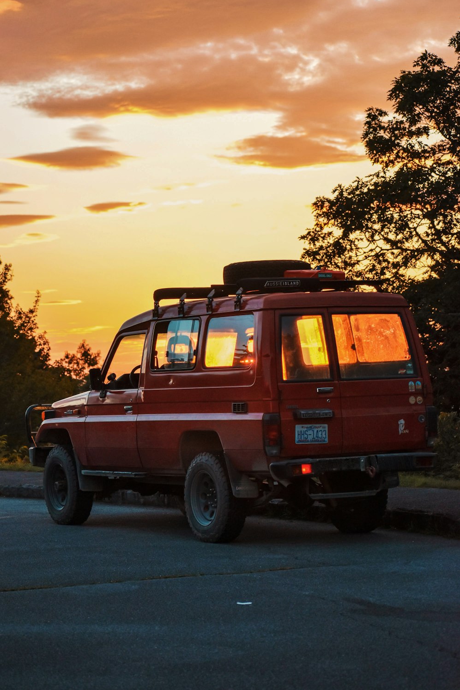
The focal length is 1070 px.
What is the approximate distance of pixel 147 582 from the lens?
7.99 m

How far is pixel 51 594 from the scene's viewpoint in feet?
24.7

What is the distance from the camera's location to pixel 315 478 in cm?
1365

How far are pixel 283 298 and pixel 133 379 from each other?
96.0 inches

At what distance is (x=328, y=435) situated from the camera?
977 centimetres

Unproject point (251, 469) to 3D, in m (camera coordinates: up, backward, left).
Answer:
(-1.14, -9.77, -0.20)

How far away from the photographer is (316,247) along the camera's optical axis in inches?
1598

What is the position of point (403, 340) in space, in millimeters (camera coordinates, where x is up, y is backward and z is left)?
(47, -10491, -1699)

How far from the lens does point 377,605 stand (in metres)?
6.90

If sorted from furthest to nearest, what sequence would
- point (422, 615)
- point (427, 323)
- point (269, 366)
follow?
point (427, 323)
point (269, 366)
point (422, 615)

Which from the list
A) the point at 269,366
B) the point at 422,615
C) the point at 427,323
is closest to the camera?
the point at 422,615

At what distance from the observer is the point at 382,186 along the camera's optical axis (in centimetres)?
3840

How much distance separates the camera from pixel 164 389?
10969 mm

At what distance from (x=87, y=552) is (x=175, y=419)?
1689 mm

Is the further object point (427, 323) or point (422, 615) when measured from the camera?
point (427, 323)

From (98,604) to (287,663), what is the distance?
2.06 m

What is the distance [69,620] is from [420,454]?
4582mm

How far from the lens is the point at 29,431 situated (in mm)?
12947

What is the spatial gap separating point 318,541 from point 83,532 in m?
2.70

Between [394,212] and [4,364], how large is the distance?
124 ft

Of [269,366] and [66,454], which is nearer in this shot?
[269,366]

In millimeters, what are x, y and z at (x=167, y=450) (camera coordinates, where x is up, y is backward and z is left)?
(-1076, -10876, 635)

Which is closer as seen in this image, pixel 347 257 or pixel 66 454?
pixel 66 454
